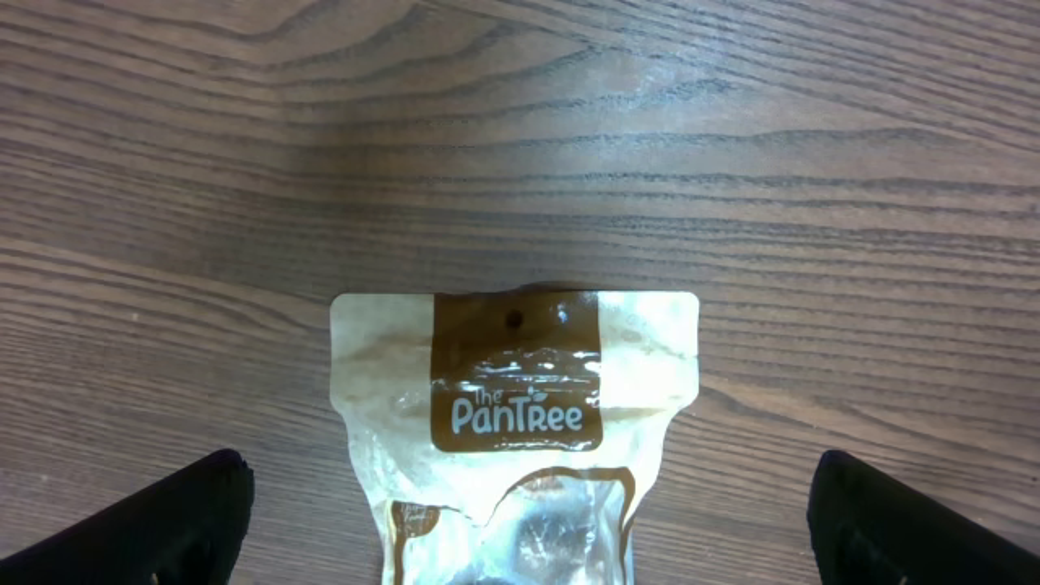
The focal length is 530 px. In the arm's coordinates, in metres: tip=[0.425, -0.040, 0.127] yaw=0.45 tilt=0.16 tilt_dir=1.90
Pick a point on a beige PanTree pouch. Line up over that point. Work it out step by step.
Beige PanTree pouch: pixel (511, 392)
Going straight down, the gripper lands at: (514, 281)
Offset right in the picture ≈ -0.001 m
Offset up in the picture ≈ -0.041 m
Picture right, in the arm's axes = (cos(yaw), sin(yaw)) = (cos(0.45), sin(0.45)) = (0.900, 0.435)
Picture up, in the arm's axes = (-sin(yaw), cos(yaw)) = (-0.435, 0.900)
Move = offset right · picture right + offset up · picture up = -0.001 · (0.900, 0.435) + (-0.041) · (-0.435, 0.900) = (0.017, -0.037) m
New position = tip + move = (0.425, -0.040) + (0.017, -0.037) = (0.442, -0.077) m
Distance to move = √(0.017² + (-0.037)²) = 0.041 m
Lined up already (within 0.02 m)? 0.041 ≥ 0.02, so no
